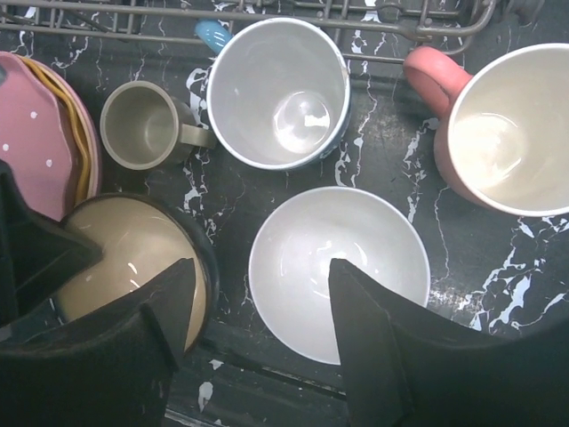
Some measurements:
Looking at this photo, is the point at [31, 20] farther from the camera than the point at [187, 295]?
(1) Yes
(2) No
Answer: 1
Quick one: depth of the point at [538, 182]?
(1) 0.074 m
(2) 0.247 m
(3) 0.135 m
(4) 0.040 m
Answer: 2
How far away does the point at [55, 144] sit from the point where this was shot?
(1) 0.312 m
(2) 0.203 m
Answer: 1
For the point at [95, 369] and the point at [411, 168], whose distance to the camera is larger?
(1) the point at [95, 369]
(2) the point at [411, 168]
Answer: 2
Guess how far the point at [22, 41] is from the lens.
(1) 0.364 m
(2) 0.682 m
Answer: 1
